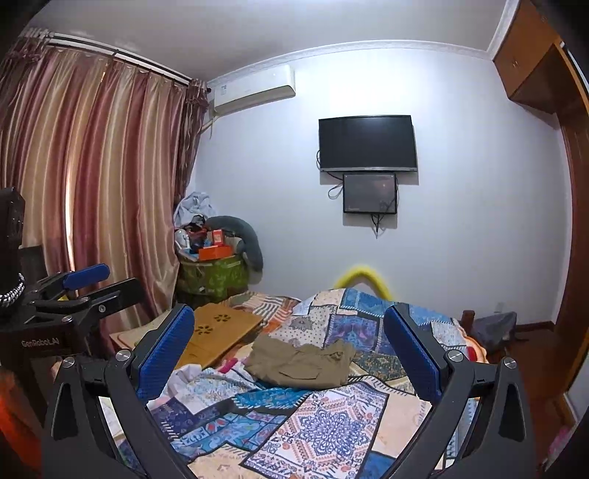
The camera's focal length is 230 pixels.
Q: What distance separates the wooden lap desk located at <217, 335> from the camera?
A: 80.3 centimetres
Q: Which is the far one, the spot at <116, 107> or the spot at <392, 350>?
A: The spot at <116, 107>
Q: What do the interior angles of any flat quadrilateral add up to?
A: They add up to 360 degrees.
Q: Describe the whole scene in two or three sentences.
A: A bed with a colourful patchwork-patterned cover fills the lower part of a white-walled room, with a folded brown cloth and a wooden board lying on it. Striped curtains hang on the left, and an air conditioner and two dark screens are mounted on the walls. Black gripper fingers with blue pads reach into the view from the bottom.
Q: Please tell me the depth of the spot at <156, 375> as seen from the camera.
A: 7.4 centimetres
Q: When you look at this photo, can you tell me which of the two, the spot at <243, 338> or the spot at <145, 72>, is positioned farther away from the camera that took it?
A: The spot at <145, 72>
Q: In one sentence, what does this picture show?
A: It shows a bedroom seen from behind a black gripper with blue pads, with a patterned bed cover in front and screens mounted on a white wall.
